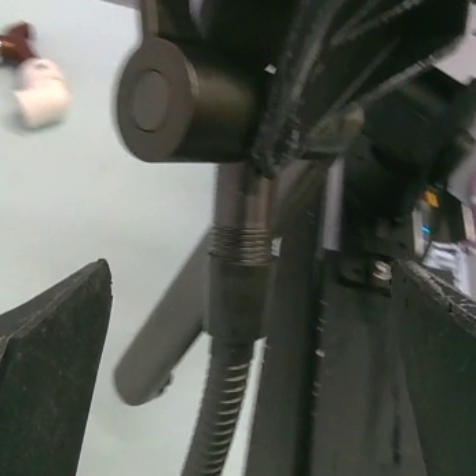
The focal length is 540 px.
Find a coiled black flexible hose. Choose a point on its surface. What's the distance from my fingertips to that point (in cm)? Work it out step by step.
Where the fingertips would meet: pixel (249, 274), depth ≈ 14.9 cm
Coiled black flexible hose: pixel (229, 358), depth ≈ 16.3 cm
Ahead = object depth − fingertip depth = 16.3 − 14.9 = 1.4 cm
Right of the fingertips ≈ -0.6 cm
Down from the fingertips ≈ 2.7 cm
Distance = √(ahead² + right² + down²) = √(1.4² + (-0.6)² + 2.7²) = 3.1 cm
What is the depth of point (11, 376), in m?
0.089
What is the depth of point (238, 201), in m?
0.152
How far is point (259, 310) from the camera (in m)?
0.159
